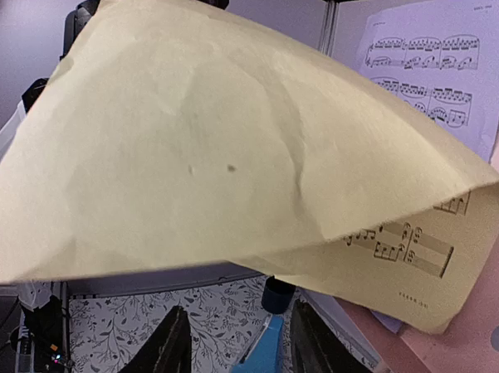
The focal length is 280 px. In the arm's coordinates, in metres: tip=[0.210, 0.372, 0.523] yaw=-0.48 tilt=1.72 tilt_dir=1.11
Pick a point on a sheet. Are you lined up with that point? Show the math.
Sheet: at (430, 51)
Where the gripper would land if lowered vertically: below the picture
Offset right in the picture ~ 0.159 m
Offset up in the picture ~ 0.153 m
Picture right, in the arm's axes = (cos(yaw), sin(yaw)) = (cos(-0.48), sin(-0.48)) = (0.887, -0.462)
Picture up, in the arm's axes = (-sin(yaw), cos(yaw)) = (0.462, 0.887)
Move = offset right * picture right + offset up * picture up = 0.159 * (0.887, -0.462) + 0.153 * (0.462, 0.887) = (0.212, 0.062) m
Goal = tip + move = (0.210, 0.372) + (0.212, 0.062) = (0.422, 0.434) m
Length of the move = sqrt(0.212**2 + 0.062**2) = 0.221 m
Lined up (within 0.02 m)? 0.221 >= 0.02, so no
